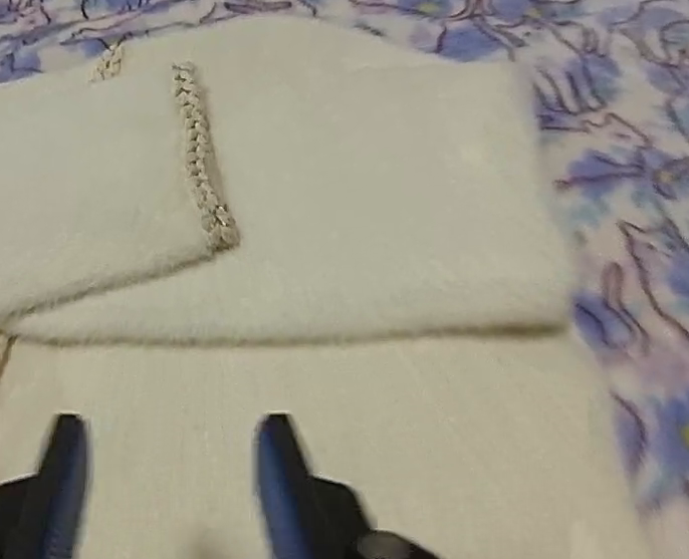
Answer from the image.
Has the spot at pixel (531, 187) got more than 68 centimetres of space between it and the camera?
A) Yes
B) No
B

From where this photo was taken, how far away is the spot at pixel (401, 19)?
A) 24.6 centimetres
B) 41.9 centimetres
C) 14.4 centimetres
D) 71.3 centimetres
B

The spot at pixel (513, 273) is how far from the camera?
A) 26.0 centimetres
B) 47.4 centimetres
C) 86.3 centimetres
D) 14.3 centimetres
A

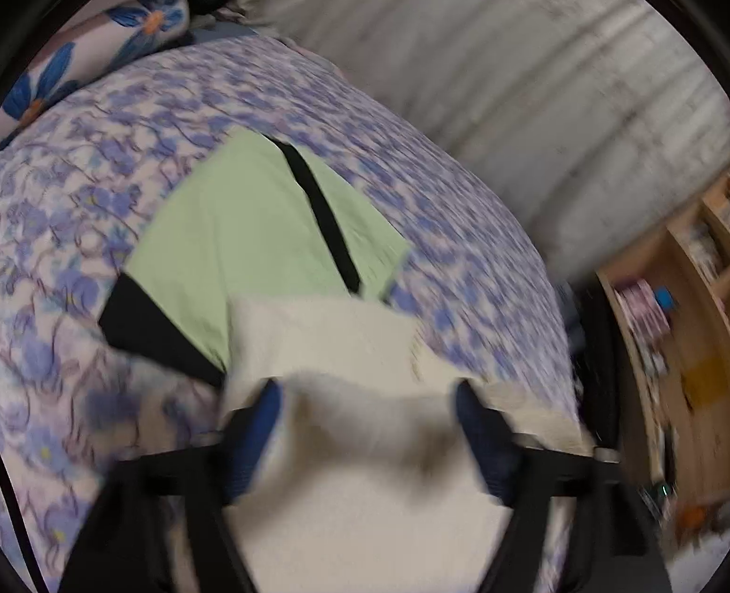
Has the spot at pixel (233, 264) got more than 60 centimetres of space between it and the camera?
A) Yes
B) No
B

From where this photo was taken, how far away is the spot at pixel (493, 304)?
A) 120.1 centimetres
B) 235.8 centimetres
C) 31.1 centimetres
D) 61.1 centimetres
D

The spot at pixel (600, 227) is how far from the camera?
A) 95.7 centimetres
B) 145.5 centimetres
A

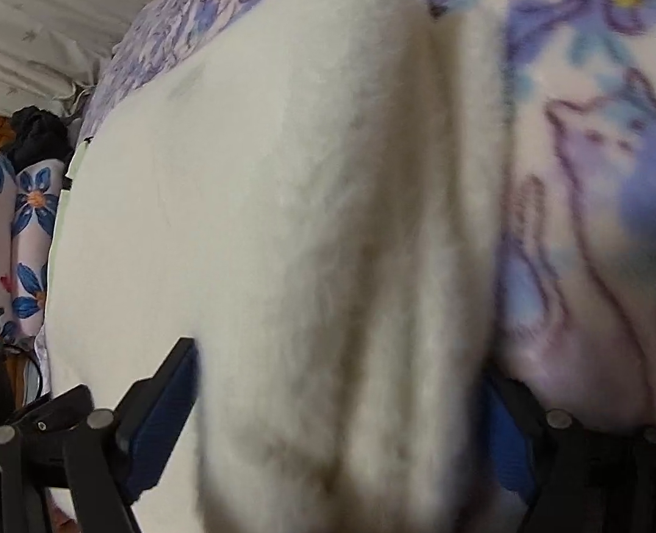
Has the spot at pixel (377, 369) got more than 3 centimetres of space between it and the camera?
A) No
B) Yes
B

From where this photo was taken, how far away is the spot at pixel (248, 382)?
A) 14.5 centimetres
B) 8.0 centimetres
B

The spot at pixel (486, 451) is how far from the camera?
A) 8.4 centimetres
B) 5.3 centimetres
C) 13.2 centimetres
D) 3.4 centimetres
A

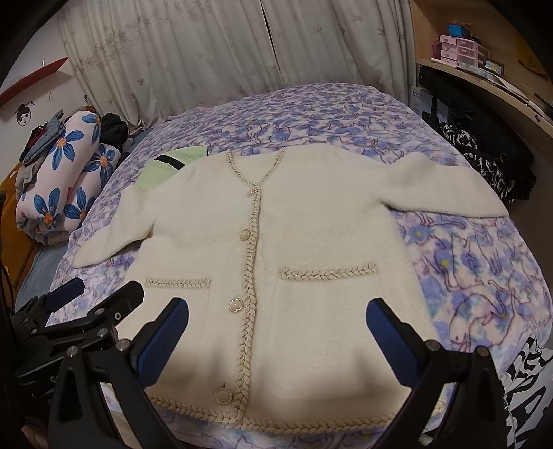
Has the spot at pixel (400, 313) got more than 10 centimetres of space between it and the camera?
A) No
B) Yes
B

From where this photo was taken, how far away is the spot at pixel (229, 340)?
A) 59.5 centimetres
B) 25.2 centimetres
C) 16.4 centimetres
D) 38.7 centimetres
B

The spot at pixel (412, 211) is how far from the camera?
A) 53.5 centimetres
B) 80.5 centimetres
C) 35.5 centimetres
C

